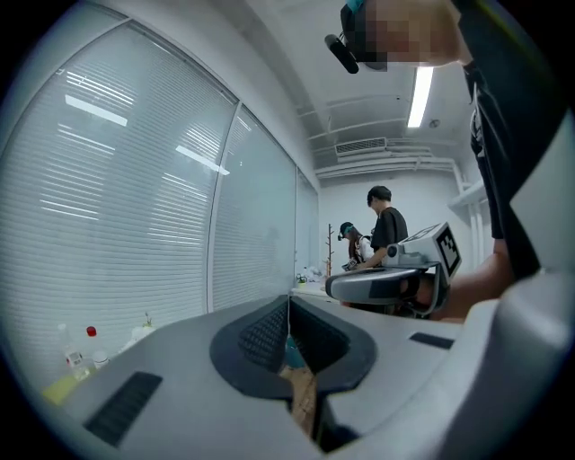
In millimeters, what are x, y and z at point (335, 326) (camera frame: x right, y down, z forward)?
(26, 54, 62)

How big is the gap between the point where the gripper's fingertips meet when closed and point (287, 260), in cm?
139.6

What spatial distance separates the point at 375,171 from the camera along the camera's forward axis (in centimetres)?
223.9

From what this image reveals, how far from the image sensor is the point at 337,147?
7.024 ft

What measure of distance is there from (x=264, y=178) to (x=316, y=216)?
5.232 ft

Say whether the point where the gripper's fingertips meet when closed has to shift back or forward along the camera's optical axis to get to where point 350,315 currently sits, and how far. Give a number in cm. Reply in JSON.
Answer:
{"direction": "back", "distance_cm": 4.2}

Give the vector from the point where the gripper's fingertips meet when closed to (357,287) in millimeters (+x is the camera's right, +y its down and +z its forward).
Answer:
(60, 5, 9)

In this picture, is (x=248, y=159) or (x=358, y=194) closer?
(x=248, y=159)

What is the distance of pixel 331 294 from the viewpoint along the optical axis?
0.132 m

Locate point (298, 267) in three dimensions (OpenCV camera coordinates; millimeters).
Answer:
(133, 503, 1709)

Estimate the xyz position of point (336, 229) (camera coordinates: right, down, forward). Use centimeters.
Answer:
(97.9, 1.9, 266.7)

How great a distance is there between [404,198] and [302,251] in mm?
2283

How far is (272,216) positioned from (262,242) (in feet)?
0.900

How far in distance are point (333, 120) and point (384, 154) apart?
109.5 cm

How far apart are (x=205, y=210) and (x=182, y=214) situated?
0.130m

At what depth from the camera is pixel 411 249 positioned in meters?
0.149

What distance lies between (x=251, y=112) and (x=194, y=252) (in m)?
1.237

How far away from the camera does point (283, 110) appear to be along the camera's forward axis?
1.523 meters

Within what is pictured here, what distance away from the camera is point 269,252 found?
3.851 feet

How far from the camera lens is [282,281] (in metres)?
1.348

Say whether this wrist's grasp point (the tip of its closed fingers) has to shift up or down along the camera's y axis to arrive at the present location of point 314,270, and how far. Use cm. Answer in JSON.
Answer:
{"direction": "down", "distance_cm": 59.2}

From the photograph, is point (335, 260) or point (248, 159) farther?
point (335, 260)

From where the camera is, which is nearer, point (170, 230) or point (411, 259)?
point (411, 259)

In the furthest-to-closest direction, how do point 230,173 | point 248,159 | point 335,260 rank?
point 335,260 > point 248,159 > point 230,173

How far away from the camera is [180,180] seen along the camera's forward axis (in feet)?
1.793

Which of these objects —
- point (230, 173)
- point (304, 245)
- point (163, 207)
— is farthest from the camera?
point (304, 245)

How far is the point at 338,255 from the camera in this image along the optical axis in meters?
2.571
